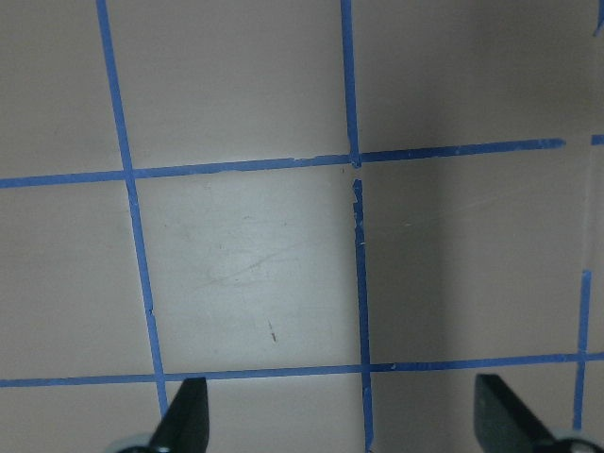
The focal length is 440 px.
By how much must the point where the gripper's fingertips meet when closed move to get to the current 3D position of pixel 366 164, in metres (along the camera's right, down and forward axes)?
(0.051, -0.123, 0.290)

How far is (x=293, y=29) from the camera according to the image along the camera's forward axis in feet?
1.40

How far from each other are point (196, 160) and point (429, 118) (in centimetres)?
24.2

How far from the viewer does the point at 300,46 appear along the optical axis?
429mm

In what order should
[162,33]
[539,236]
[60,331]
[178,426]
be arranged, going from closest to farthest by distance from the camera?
[178,426] → [162,33] → [539,236] → [60,331]

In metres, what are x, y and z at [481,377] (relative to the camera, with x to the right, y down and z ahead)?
(0.057, 0.048, 0.141)

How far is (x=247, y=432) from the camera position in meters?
0.52

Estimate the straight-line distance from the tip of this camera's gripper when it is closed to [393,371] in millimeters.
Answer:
364

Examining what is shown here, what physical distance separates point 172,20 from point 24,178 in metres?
0.23

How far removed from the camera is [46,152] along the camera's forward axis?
0.46m

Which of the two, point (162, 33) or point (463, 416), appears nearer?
point (162, 33)

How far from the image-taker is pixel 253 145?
17.75 inches

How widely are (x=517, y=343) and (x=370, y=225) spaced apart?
0.700ft

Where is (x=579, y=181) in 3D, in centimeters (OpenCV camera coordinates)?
(28.1, -4.8, 44.5)

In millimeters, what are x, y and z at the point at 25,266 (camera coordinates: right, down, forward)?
(-311, 43, 488)

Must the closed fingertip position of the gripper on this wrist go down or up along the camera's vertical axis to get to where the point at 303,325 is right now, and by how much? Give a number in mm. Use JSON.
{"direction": "down", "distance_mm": 51}

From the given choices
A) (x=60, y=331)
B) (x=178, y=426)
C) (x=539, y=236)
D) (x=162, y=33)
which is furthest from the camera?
(x=60, y=331)

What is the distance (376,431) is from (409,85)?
0.39 meters

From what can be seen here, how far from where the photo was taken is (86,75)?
44.2 centimetres

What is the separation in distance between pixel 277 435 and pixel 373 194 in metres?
0.31

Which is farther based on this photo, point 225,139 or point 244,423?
point 244,423

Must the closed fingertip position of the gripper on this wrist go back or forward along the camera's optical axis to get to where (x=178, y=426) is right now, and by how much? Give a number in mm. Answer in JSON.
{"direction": "back", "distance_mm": 44}

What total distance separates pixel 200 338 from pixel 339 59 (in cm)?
33.6

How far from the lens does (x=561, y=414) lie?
50.1 centimetres

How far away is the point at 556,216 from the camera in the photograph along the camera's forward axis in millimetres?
454

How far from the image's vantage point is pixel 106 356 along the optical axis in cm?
50.8
